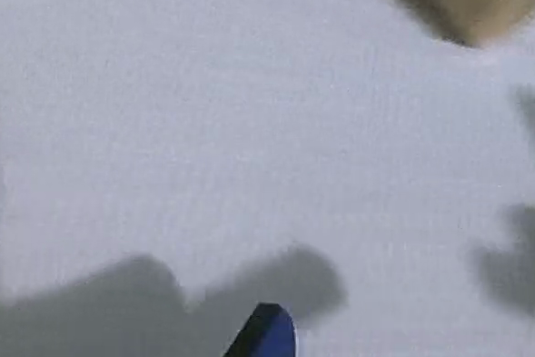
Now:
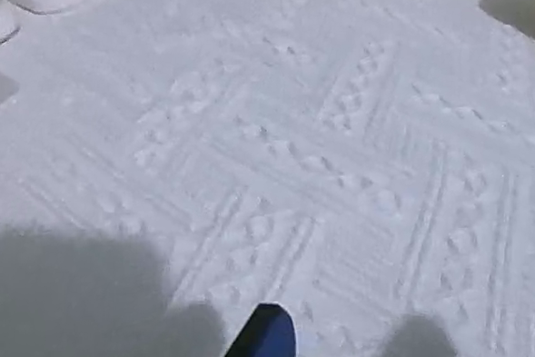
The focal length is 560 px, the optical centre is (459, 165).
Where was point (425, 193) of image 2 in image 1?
[186, 144]
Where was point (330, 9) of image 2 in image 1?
out of view
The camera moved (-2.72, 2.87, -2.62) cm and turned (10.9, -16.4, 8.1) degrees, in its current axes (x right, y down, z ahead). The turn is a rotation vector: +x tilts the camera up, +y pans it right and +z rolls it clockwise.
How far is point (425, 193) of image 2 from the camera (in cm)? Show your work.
In image 1: (186, 144)
Lens distortion: too large to triangulate
Estimated depth ≈ 23.3 cm
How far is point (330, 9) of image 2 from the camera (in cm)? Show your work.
In image 1: out of view, so can't triangulate
Estimated depth ≈ 33.8 cm
